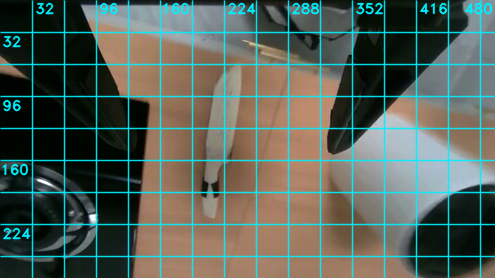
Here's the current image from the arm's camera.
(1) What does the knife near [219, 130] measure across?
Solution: I'd say 4.3cm.
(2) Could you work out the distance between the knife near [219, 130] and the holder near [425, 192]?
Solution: Straight line: 28.0cm.
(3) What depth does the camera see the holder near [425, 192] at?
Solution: The camera is 27.5cm from the holder near [425, 192].
